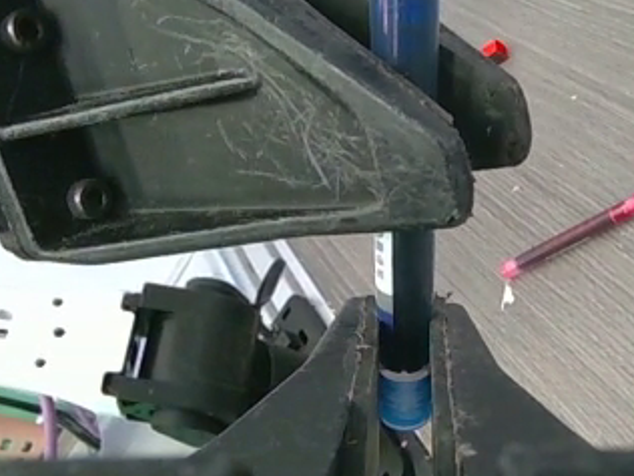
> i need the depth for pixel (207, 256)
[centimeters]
Roughly 76 cm from the viewpoint.
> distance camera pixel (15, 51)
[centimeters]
Pixel (15, 51) sits about 13 cm away.
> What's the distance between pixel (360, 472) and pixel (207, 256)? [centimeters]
I'd say 69 cm.
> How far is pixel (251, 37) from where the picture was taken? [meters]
I'd say 0.11 m.
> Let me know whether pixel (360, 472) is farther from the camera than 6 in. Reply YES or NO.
NO
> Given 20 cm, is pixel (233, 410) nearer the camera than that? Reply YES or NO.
NO
